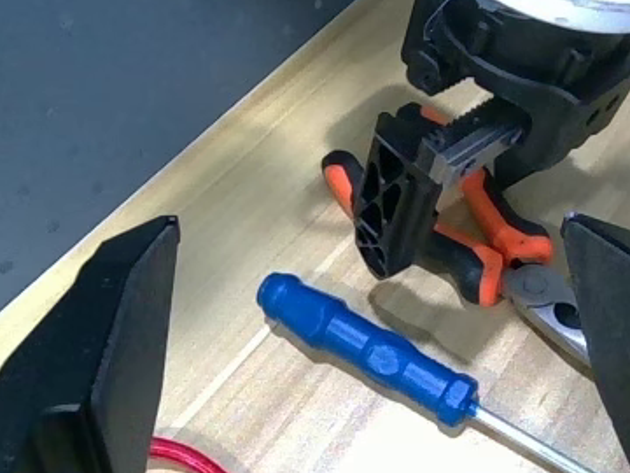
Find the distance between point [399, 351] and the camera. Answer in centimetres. In this image, the depth of point [399, 351] is roughly 25.9 centimetres.
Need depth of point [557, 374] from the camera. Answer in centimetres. The range from the camera to point [557, 374] is 26.2 centimetres.
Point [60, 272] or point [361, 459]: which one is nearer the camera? Looking at point [60, 272] and point [361, 459], the camera sits closer to point [361, 459].
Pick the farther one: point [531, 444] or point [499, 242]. Of point [531, 444] and point [499, 242], the one with the larger depth is point [499, 242].
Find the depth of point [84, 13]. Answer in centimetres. The image puts point [84, 13] at a depth of 27.6 centimetres.
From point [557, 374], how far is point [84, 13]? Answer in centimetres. Between point [557, 374] and point [84, 13], the distance is 23.3 centimetres.
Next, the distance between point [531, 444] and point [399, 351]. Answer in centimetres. The direct distance between point [531, 444] and point [399, 351] works out to 5.7 centimetres.
